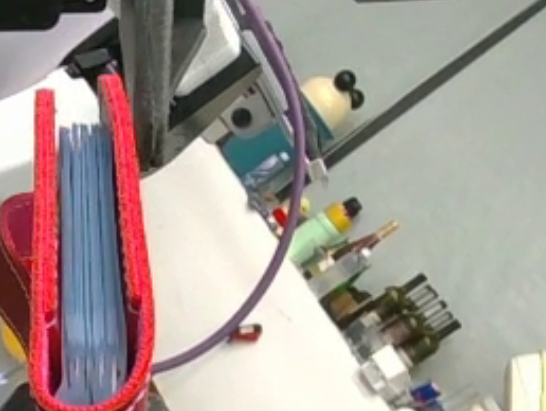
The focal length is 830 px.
Q1. I'm trying to tell which is farther from the camera, pixel (125, 409) or pixel (102, 217).
A1. Pixel (102, 217)

Q2. Which is nearer in depth, pixel (362, 397) or pixel (132, 365)?
A2. Pixel (132, 365)

Q3. i need the depth for pixel (180, 43)
A rough figure will do.
A3. 22 cm

Q4. the depth at pixel (13, 354)? A rough figure will do.
A4. 84 cm

Q5. distance from camera to pixel (407, 215)? A rough figure will do.
A5. 295 cm

Q6. How much distance lies between pixel (407, 215) and pixel (102, 217), point to point? A rough figure will do.
A6. 287 cm

